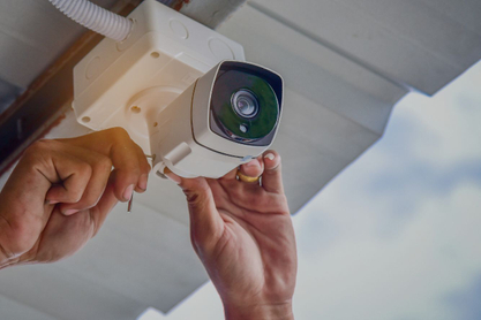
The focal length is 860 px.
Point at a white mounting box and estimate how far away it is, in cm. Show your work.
Location: (145, 70)
Edge pixels: (76, 116), (210, 29)
Size in pixels = sqrt((210 - 76)^2 + (116 - 29)^2) = 160 px
True size: about 14.1 cm
Distance = focal length * true size / size in pixels = 860 * 14.1 / 160 = 75.8 cm
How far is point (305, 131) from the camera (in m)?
0.935
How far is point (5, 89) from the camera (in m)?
0.923
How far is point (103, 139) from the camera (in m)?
0.733
